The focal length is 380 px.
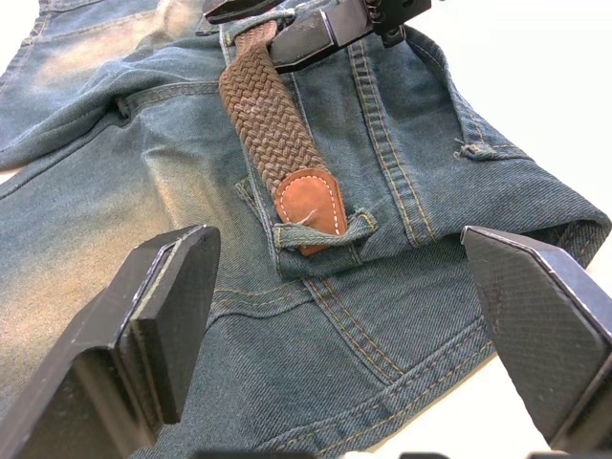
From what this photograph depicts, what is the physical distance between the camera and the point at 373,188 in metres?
0.167

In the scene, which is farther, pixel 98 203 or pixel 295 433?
pixel 98 203

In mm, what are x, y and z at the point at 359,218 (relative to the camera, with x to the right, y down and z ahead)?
(22, -4, 157)

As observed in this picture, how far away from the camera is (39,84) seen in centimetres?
26.8

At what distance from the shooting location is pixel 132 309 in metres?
0.063

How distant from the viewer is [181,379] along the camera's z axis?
0.072 metres

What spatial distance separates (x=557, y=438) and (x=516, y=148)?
11.9 centimetres

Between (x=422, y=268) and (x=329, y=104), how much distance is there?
99mm

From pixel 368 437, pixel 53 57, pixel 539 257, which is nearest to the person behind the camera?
pixel 539 257

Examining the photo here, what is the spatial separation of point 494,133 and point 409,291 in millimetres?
78

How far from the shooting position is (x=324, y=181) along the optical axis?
0.527 ft

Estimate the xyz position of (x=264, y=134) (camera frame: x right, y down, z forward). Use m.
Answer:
(-0.019, -0.044, 0.176)

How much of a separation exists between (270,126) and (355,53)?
71 millimetres

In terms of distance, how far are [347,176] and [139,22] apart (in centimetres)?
22.9

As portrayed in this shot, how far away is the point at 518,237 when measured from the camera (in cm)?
8.8

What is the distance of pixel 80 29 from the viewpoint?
30.1 cm

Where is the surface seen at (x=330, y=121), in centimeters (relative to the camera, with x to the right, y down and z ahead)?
(1.3, -5.6, 19.6)

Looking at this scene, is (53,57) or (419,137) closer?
(419,137)

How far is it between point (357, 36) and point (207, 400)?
0.588 ft

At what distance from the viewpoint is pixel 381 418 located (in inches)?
5.46

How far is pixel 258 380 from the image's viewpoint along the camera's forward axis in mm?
149

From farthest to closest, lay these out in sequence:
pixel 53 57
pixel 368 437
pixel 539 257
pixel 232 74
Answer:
pixel 53 57
pixel 232 74
pixel 368 437
pixel 539 257
